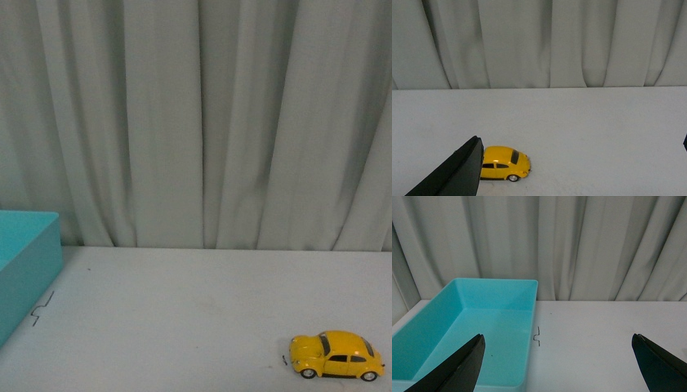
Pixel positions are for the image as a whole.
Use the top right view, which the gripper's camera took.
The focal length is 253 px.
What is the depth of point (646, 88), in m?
0.609
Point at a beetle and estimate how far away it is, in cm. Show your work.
Location: (504, 162)
Endpoints: (504, 179), (507, 147)
Size in the image = sqrt((507 - 504)**2 + (179 - 147)**2) = 32 px
Real size ~ 4.9 cm
Depth = focal length * real size / size in the image = 253 * 4.9 / 32 = 38.7 cm
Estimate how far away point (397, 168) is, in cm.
41.6
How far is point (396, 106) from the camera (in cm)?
55.7
